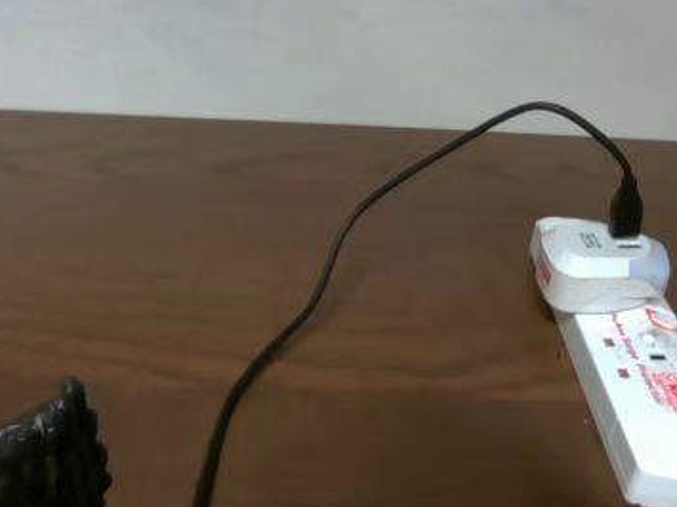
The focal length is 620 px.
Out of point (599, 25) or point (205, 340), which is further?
point (599, 25)

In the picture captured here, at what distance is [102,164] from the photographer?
0.543 metres

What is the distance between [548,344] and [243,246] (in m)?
0.212

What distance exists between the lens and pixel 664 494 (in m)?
0.254

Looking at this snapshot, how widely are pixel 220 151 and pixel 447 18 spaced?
239mm

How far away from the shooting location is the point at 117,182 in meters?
0.516

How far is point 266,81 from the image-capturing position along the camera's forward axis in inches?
23.38

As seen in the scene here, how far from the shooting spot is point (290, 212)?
1.551ft

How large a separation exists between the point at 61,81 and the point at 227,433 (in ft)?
1.469

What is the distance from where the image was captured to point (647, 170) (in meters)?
0.528

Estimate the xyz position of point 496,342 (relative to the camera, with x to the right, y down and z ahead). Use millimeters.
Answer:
(91, 50, 349)

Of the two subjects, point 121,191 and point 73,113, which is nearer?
point 121,191

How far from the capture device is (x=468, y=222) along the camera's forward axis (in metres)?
0.459

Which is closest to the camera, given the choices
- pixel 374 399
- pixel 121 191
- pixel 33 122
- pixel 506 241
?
pixel 374 399

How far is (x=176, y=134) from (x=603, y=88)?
0.412 m

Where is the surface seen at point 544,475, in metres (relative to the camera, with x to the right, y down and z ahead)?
(0.093, 0.100, 0.277)

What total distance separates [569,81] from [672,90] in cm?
10.4

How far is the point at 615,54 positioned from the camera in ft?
1.820

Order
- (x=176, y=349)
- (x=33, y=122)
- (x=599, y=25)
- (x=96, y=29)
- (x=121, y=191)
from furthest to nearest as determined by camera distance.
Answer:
(x=33, y=122)
(x=96, y=29)
(x=599, y=25)
(x=121, y=191)
(x=176, y=349)

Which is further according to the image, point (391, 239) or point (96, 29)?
point (96, 29)

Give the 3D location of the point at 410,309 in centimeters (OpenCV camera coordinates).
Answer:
(4.5, 3.4, 37.5)

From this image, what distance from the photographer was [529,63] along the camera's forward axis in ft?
1.857

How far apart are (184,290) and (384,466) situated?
0.177m
